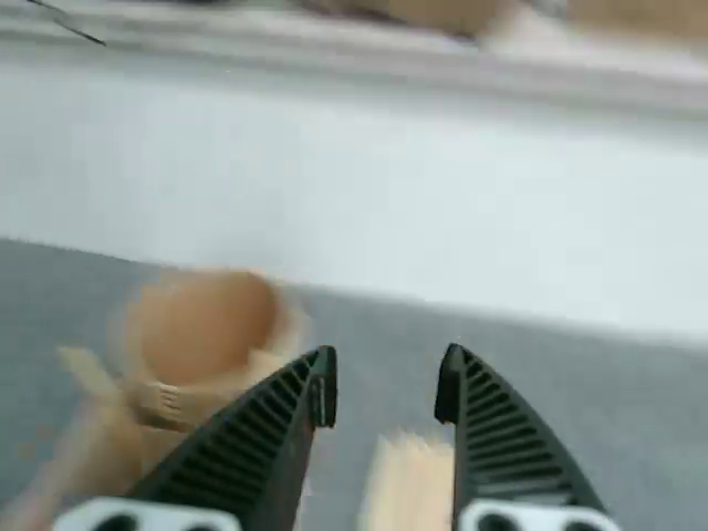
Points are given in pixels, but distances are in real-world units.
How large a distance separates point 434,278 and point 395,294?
47mm

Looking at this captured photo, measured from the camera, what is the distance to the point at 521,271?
18.63 inches

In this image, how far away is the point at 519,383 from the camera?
1.427ft

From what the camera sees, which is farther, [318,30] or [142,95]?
[142,95]

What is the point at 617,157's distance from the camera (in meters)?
0.395

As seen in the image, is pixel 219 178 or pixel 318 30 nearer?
pixel 318 30

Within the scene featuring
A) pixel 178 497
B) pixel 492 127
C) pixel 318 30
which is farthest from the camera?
pixel 492 127

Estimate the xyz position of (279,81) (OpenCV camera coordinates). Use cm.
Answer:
(-7.2, -15.1, 41.0)

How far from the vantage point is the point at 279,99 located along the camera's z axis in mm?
419

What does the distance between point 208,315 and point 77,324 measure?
28.1 centimetres

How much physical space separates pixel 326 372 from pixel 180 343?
160 mm

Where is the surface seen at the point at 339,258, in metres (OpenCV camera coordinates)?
(-0.029, -0.008, 0.502)

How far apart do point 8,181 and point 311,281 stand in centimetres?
33.5

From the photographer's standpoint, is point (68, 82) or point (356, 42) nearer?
point (356, 42)

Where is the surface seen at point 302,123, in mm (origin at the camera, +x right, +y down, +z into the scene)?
(-55, -122, 427)

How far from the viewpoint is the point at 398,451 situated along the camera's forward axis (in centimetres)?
37.3

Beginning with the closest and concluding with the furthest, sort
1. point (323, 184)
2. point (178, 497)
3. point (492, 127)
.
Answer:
point (178, 497)
point (492, 127)
point (323, 184)

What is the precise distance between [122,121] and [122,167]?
0.159 ft

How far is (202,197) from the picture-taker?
1.608ft

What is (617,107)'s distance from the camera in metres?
0.373

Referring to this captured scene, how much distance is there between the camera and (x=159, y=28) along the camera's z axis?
37.5 cm

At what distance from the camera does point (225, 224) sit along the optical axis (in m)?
0.503

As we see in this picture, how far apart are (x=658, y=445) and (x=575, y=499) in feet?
1.257
